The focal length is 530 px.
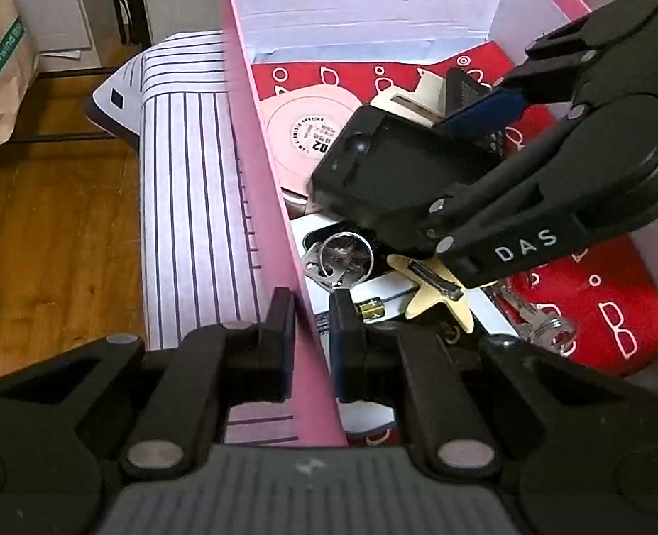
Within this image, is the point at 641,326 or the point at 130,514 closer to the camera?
the point at 130,514

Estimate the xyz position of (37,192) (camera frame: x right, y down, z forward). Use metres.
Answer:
(-0.669, -0.152, 1.083)

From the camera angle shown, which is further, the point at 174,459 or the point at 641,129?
the point at 641,129

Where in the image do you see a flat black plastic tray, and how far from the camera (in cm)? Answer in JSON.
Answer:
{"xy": [385, 180], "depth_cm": 25.6}

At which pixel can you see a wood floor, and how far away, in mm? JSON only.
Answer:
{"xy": [52, 223], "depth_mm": 1053}

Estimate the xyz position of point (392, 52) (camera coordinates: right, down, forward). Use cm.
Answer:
(4.7, -15.2, 35.3)

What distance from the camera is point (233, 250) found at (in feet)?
0.946

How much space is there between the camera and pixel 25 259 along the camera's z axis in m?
1.005

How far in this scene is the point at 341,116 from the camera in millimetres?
292

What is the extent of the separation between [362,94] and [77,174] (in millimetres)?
991

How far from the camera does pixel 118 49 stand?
1271mm

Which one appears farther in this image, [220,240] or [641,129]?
[220,240]

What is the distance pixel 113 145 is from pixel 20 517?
125.0 centimetres

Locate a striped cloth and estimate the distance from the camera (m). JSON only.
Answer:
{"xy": [194, 201], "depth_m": 0.302}

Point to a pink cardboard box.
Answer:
(261,138)

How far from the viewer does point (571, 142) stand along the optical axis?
0.154 m

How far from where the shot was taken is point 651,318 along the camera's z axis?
9.85 inches

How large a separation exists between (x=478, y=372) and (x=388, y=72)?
29.7cm

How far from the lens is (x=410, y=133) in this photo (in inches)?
10.43

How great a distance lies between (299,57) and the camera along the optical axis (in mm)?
339

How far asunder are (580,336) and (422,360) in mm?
199
